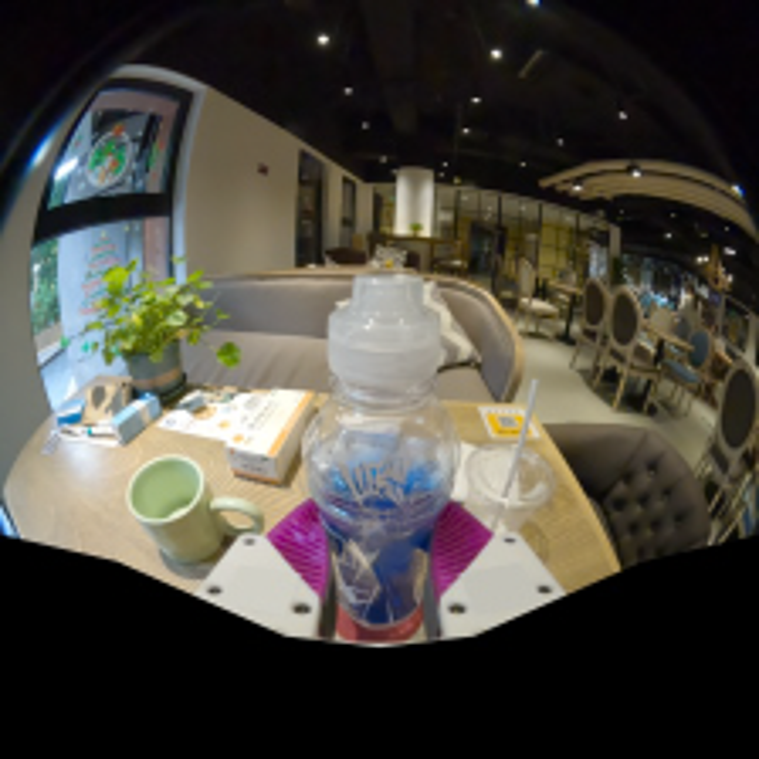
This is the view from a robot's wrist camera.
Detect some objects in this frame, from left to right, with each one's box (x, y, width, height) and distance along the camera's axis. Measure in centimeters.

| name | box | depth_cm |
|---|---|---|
| green mug | [125, 454, 139, 108] | 26.3 |
| gray sofa | [183, 268, 339, 135] | 144.6 |
| white cardboard box | [227, 390, 88, 95] | 34.7 |
| white cushion | [424, 281, 57, 88] | 117.3 |
| clear plastic cup | [464, 444, 92, 115] | 21.7 |
| yellow white card | [478, 407, 61, 33] | 51.0 |
| wooden dining chair | [515, 258, 44, 74] | 326.4 |
| white cushion | [518, 298, 41, 21] | 324.1 |
| wooden dining chair | [569, 278, 41, 88] | 214.5 |
| wooden dining chair | [593, 288, 68, 125] | 174.2 |

